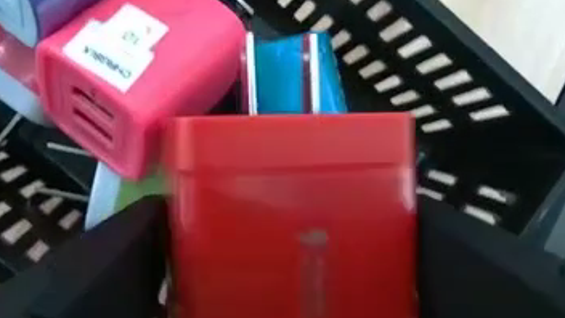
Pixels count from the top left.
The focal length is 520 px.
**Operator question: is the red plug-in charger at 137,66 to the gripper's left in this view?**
Yes

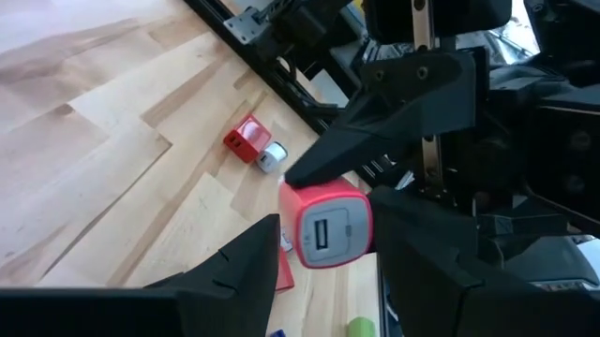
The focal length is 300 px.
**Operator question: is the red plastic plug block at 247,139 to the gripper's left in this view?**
Yes

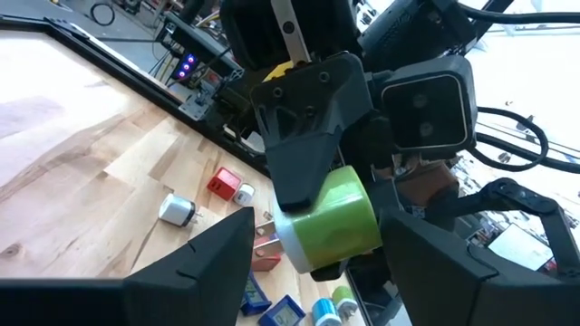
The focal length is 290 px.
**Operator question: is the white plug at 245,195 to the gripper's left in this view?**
Yes

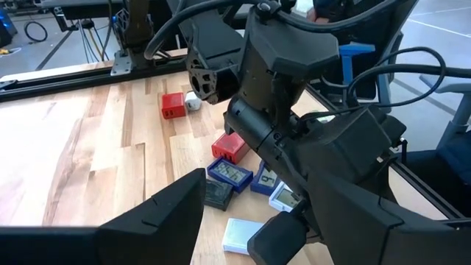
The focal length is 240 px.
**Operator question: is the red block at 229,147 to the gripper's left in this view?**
Yes

